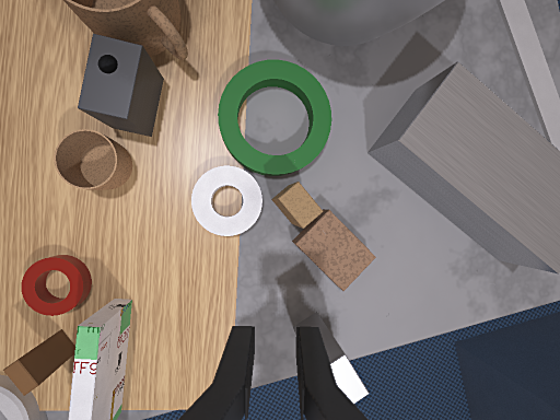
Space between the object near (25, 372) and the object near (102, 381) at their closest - 3 centimetres
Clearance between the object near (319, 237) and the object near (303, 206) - 1 centimetre
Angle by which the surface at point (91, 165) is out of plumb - 90°
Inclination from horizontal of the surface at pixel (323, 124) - 0°
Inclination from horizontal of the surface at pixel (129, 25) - 89°
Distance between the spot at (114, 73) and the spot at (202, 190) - 13 centimetres
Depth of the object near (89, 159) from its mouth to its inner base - 4 centimetres
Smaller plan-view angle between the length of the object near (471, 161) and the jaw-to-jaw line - 37°
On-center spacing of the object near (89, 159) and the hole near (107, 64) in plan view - 8 centimetres
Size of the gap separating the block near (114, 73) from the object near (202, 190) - 7 centimetres
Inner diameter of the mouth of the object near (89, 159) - 5 centimetres
